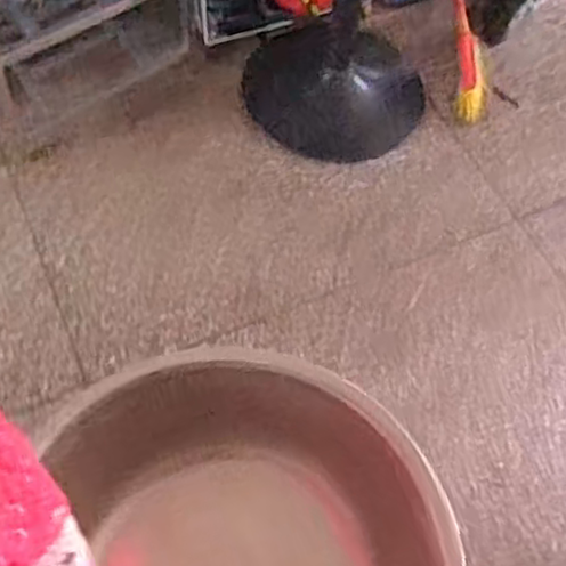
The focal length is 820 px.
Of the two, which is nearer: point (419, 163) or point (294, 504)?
point (294, 504)

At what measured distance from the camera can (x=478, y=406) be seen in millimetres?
1414

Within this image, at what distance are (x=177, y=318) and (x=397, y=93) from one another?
0.69m

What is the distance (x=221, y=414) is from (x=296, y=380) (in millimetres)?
58

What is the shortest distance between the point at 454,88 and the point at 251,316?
2.321 feet

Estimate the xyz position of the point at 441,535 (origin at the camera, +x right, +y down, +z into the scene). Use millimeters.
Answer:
(90, 144, 472)

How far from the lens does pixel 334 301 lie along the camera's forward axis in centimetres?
150.5

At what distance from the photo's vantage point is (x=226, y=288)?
1501mm

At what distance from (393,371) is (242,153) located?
1.824 ft

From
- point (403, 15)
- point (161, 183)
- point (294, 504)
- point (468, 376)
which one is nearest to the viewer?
point (294, 504)

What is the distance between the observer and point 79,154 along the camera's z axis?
1645mm

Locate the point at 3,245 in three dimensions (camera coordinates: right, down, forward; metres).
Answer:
(-0.513, -0.069, 1.510)

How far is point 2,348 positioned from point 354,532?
1.03 metres

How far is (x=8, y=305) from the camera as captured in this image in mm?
1457

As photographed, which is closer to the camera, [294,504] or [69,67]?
[294,504]

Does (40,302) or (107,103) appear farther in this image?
(107,103)

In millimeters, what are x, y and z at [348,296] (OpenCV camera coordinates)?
(121, 24, 1512)

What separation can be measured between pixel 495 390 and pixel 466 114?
2.067ft

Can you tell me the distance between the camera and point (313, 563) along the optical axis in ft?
1.77

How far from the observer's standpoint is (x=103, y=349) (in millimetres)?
1429

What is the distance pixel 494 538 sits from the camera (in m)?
1.31

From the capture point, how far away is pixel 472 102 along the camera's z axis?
174.7cm

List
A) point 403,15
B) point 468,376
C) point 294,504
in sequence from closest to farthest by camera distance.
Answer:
point 294,504
point 468,376
point 403,15
